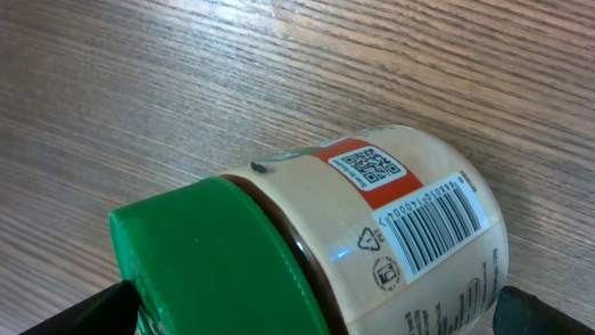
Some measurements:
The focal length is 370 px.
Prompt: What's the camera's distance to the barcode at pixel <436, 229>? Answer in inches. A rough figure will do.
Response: About 3 inches.

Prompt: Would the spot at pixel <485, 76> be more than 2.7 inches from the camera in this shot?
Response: Yep.

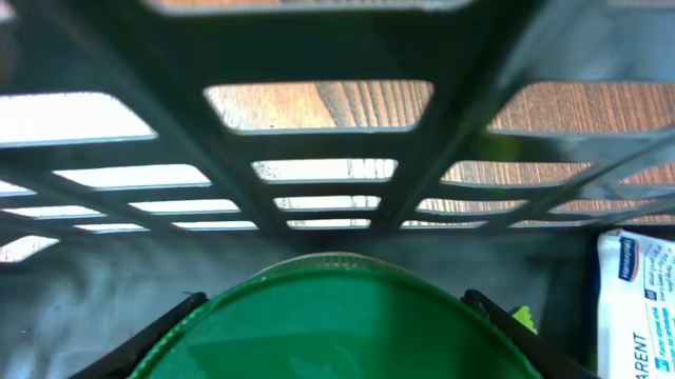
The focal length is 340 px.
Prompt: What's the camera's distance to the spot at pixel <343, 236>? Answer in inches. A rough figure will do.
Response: About 5 inches.

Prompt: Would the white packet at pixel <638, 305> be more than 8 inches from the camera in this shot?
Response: Nope.

